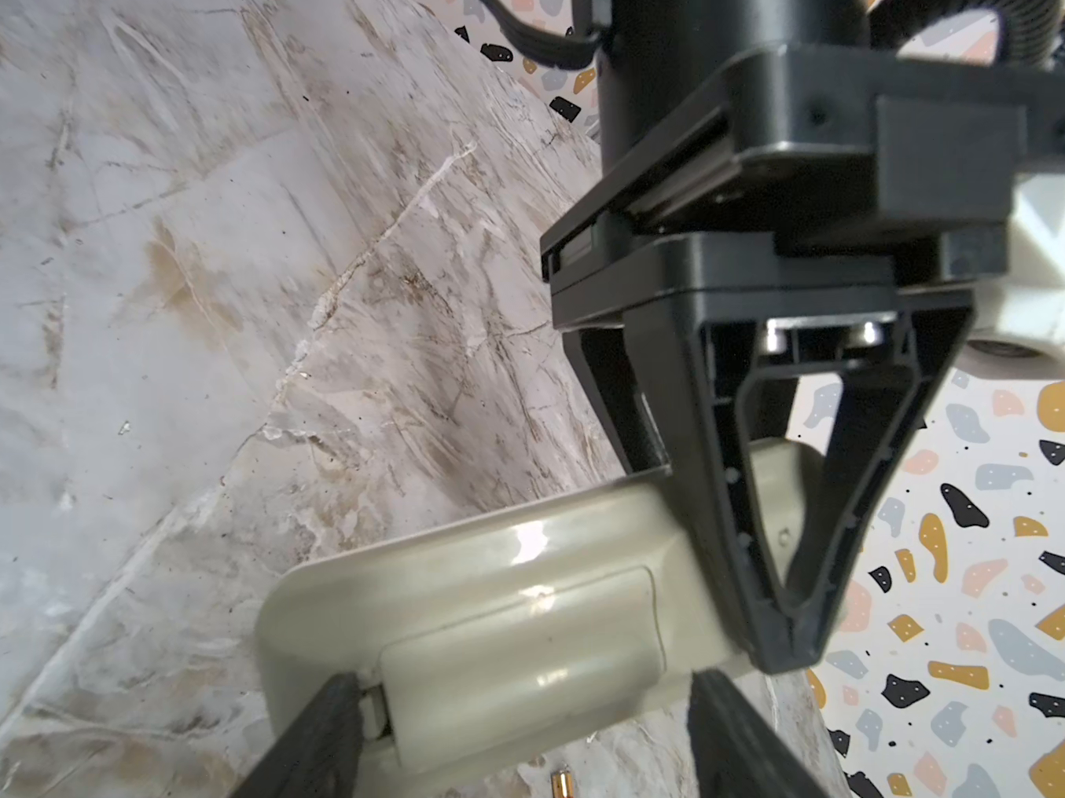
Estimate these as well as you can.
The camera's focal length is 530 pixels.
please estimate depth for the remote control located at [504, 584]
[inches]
Estimated at 4.0 in.

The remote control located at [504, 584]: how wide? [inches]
Around 1.8 in, I'd say.

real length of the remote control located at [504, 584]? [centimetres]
It's 8.7 cm long.

